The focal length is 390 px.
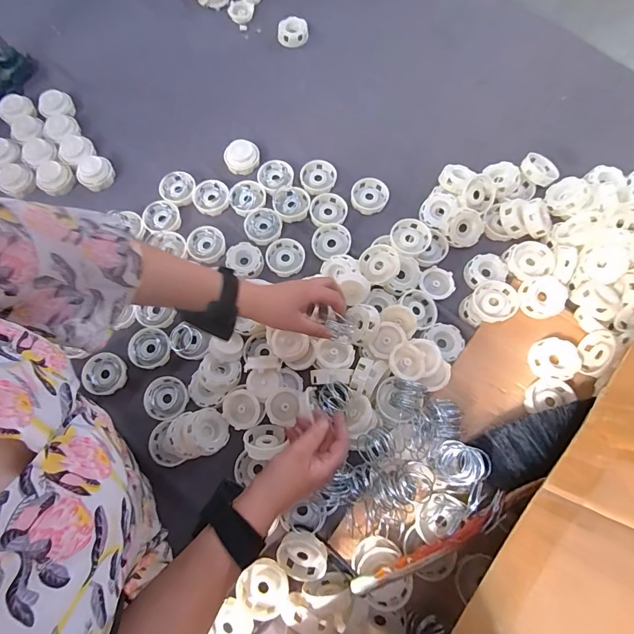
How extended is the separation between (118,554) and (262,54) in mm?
863

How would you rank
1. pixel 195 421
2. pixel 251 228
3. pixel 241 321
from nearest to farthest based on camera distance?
pixel 195 421, pixel 241 321, pixel 251 228

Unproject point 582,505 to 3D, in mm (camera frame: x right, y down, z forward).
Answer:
(198, 143, 301)

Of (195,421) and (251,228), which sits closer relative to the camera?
(195,421)

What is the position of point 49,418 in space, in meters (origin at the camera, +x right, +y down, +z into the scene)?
(-0.184, 0.070, 0.249)

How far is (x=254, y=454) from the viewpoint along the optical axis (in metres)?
0.481

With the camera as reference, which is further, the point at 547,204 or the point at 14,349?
the point at 547,204

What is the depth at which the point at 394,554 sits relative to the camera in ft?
1.453

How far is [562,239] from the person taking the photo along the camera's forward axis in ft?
1.989

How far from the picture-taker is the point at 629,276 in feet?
1.910

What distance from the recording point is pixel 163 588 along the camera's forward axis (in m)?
0.309

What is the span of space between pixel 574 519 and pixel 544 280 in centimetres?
36.7

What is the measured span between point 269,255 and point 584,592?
522 millimetres

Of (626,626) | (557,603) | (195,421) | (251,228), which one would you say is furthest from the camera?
(251,228)

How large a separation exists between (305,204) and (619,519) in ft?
1.789

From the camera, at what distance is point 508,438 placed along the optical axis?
47.4 centimetres

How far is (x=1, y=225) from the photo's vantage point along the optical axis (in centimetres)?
27.3

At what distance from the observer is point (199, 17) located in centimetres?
78.5

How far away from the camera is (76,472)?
0.248 meters

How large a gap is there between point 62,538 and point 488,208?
0.683 metres

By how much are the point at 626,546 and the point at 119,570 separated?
339mm

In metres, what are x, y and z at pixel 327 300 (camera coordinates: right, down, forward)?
(0.010, -0.019, 0.460)

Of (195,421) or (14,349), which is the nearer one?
(14,349)
